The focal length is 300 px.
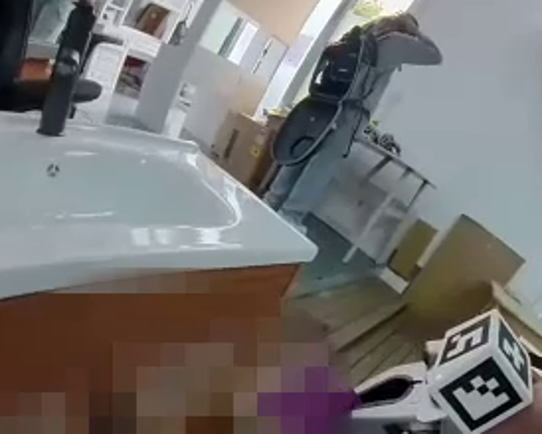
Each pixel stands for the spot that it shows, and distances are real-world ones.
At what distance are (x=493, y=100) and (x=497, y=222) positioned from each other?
101.2cm

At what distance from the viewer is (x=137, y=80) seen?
13.616 ft

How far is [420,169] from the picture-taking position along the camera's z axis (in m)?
2.346

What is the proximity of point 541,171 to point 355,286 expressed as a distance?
1708mm

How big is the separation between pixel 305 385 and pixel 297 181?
69.44 inches

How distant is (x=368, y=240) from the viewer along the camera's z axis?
7.463ft

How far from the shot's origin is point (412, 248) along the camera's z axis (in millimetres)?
2330

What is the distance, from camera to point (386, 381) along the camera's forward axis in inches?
10.66

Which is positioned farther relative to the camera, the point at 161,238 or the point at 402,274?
the point at 402,274

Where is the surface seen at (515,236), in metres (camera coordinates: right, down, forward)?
(1.822, 0.031, 1.809)

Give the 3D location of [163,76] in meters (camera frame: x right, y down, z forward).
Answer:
(-1.043, -1.340, 2.974)

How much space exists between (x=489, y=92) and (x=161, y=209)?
2.602 m

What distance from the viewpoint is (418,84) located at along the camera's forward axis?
2409 millimetres

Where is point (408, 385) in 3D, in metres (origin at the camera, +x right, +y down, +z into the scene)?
(0.134, 0.167, 0.245)

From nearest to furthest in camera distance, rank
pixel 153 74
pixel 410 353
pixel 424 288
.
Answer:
pixel 410 353, pixel 424 288, pixel 153 74

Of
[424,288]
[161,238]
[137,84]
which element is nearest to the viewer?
[161,238]

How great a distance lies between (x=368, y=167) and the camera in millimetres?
2308

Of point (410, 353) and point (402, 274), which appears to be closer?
point (410, 353)

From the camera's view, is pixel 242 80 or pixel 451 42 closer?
pixel 451 42

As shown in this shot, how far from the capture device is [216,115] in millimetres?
3284

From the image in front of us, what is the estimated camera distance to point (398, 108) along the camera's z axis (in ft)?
8.217

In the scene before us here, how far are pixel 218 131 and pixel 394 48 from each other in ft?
5.961

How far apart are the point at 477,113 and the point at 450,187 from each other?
650 mm
